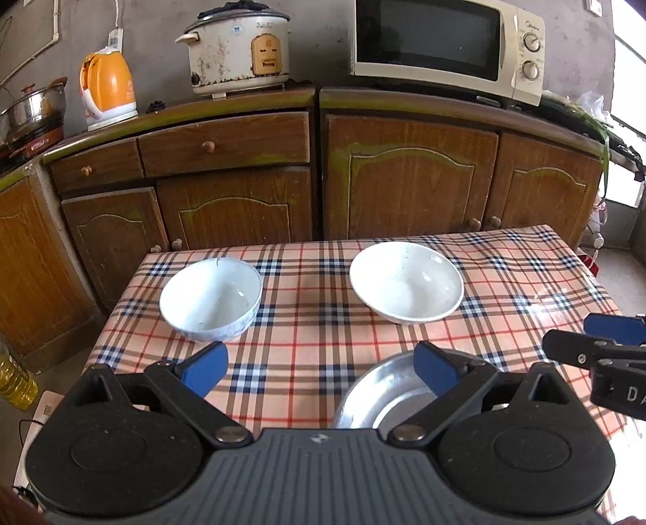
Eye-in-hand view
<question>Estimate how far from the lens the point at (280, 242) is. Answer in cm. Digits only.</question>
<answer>72</answer>
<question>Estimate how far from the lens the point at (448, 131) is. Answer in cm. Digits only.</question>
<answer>52</answer>
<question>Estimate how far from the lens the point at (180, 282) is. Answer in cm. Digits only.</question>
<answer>37</answer>
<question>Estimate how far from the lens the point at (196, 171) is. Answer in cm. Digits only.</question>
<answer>57</answer>
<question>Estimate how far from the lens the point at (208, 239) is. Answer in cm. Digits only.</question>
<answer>71</answer>
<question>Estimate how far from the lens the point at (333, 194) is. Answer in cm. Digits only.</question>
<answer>63</answer>
